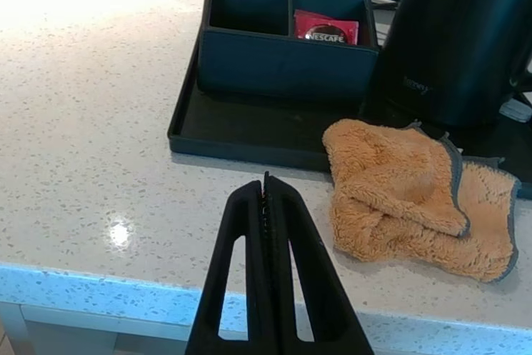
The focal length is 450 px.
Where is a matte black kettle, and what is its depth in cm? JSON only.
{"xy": [467, 32], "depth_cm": 37.2}
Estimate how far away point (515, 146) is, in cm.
40.4
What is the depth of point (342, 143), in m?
0.327
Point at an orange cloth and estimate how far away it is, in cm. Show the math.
Pixel: (409, 196)
Endpoints: (333, 184), (513, 214)
Span in pixels = sqrt((513 - 333)^2 + (214 - 184)^2) = 182 px
Actual span: about 11.6 cm
Distance = focal length * actual span / span in pixels = 450 * 11.6 / 182 = 28.7 cm
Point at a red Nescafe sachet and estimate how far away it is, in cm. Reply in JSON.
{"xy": [326, 27], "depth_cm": 44.0}
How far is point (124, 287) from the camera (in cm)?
26.3
